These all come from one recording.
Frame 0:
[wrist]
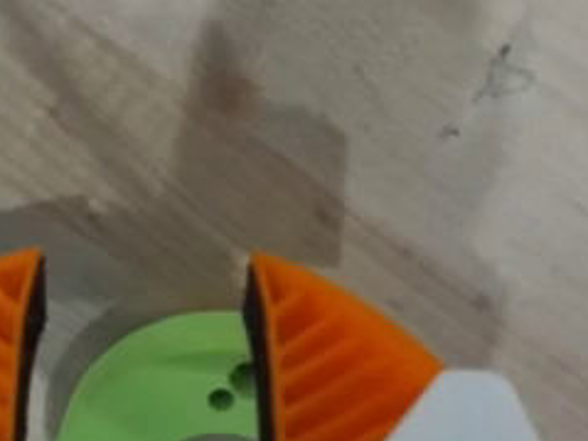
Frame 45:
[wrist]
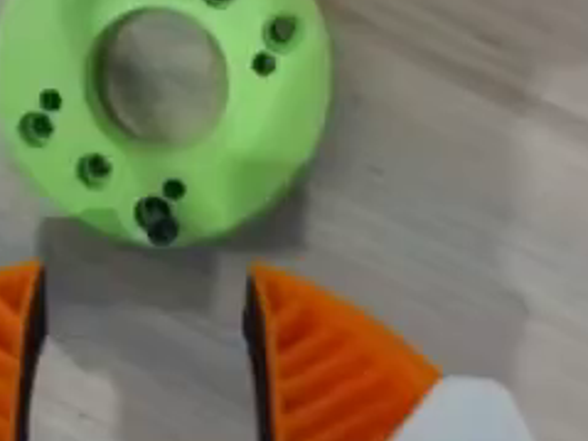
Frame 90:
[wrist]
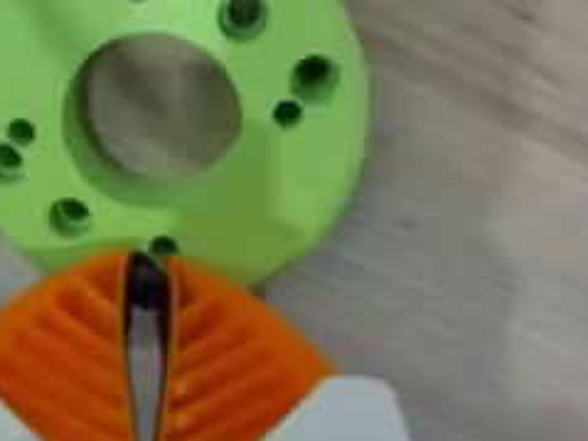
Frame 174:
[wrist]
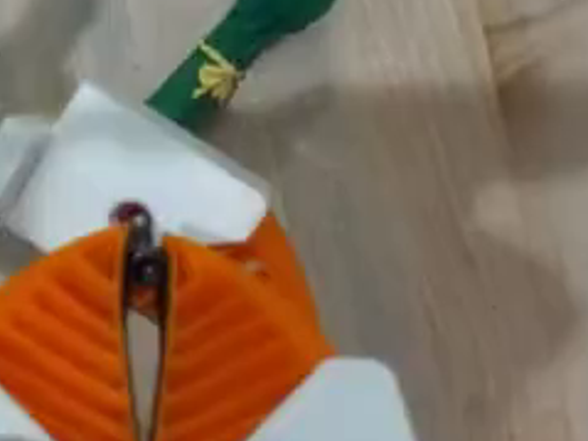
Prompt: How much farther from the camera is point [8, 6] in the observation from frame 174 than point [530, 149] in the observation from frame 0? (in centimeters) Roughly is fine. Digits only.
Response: 16

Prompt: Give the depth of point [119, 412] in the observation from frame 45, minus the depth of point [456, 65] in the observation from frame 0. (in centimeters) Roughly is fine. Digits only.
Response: 6

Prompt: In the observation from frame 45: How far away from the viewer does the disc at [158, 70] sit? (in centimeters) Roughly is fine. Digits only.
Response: 25

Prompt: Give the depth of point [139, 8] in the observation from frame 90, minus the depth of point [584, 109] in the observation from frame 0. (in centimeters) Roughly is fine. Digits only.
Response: -5

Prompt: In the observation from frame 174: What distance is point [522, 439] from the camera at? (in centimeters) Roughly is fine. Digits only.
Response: 40

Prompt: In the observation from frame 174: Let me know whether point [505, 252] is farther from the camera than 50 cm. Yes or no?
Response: no

